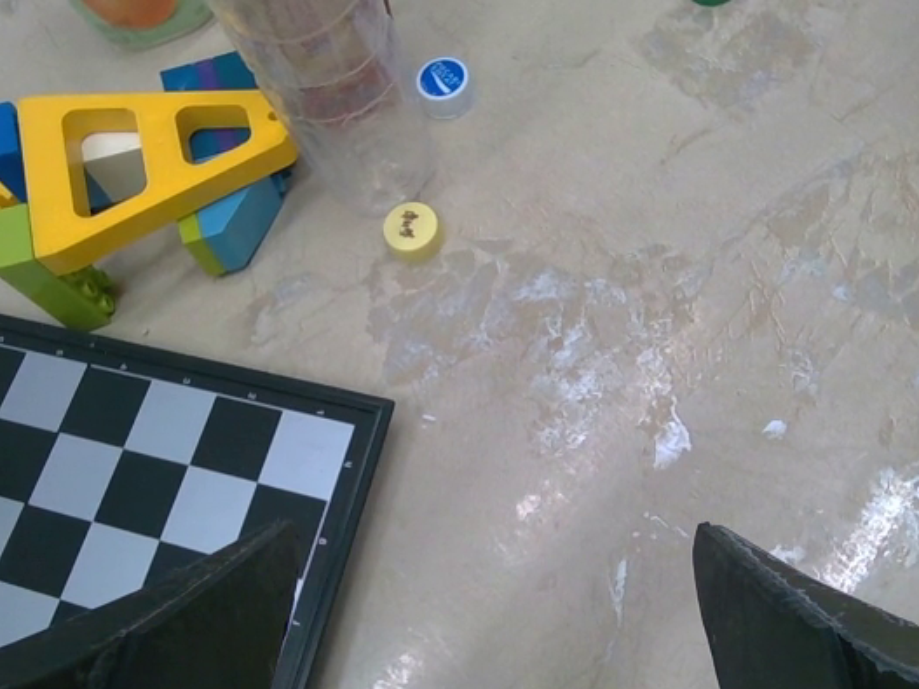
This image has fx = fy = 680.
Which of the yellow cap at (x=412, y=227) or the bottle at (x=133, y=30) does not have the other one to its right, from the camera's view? the yellow cap
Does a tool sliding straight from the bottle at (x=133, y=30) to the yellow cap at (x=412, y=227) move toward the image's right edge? yes
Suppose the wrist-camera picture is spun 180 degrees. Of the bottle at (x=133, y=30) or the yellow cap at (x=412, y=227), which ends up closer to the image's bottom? the bottle
